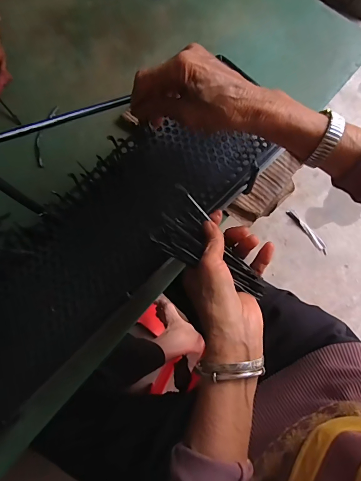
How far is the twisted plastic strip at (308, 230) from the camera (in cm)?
107.2
